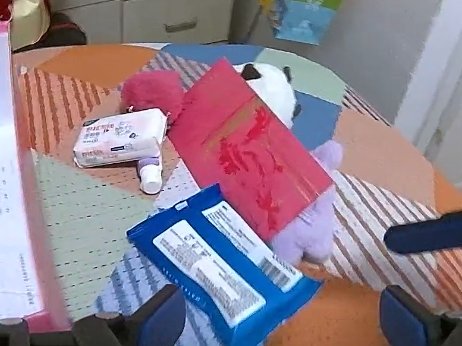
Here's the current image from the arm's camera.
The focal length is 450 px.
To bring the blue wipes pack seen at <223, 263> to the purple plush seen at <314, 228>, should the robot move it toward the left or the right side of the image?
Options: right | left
right
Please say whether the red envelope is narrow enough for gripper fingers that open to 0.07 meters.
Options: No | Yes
No
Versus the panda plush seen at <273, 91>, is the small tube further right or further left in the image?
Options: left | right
left
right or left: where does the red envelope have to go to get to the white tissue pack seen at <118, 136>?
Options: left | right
left
